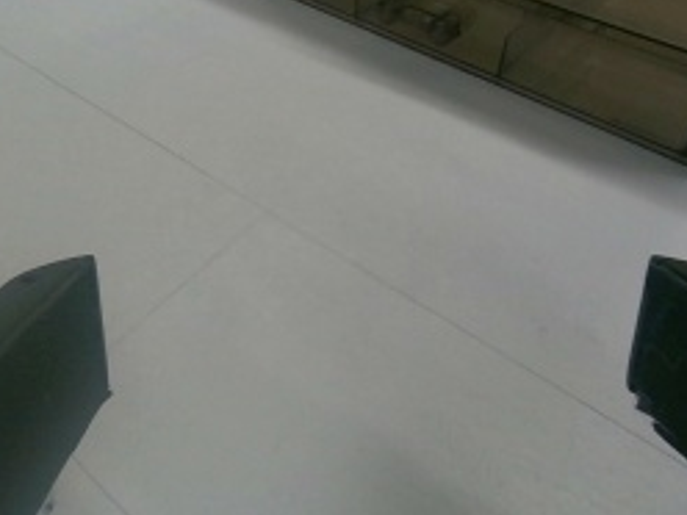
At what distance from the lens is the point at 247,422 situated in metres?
0.155

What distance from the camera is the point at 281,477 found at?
0.146 metres

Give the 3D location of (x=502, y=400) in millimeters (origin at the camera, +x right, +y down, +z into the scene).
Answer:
(41, 37, 159)

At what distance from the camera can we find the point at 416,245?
191mm

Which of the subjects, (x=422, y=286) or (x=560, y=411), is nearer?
(x=560, y=411)

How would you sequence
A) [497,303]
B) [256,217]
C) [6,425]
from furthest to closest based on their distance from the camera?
1. [256,217]
2. [497,303]
3. [6,425]

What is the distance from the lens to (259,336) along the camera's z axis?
0.170 m

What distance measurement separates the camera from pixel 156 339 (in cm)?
16.9

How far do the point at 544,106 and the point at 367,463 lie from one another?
153mm

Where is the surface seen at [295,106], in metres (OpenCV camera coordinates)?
(-0.019, -0.059, 0.234)

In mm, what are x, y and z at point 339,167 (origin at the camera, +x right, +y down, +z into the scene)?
(-2, -32, 213)

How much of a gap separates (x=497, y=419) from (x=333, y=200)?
0.287 ft

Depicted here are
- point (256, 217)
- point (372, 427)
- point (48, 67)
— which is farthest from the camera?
point (48, 67)

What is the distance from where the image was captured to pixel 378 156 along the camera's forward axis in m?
0.216

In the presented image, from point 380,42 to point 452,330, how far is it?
0.145m

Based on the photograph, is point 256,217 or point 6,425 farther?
point 256,217

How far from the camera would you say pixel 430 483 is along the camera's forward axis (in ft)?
0.479

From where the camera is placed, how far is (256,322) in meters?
0.173

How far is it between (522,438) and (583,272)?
0.058 m

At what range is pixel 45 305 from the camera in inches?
2.92

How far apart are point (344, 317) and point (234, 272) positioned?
0.123 feet

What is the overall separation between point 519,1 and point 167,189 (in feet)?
0.459

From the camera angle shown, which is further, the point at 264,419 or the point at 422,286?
the point at 422,286
